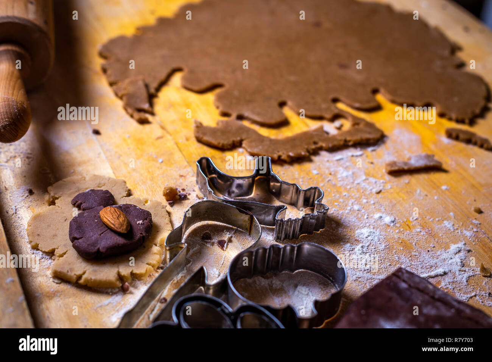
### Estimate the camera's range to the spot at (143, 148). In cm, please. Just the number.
44.4

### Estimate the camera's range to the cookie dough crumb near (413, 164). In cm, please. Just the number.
44.9

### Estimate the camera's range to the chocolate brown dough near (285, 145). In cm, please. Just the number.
45.1

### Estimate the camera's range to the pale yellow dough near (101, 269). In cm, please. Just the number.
35.4

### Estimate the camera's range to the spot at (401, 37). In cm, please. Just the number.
58.7

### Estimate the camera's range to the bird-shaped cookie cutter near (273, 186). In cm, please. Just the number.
41.3

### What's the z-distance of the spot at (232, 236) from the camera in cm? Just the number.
38.8

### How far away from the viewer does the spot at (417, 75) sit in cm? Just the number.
53.6

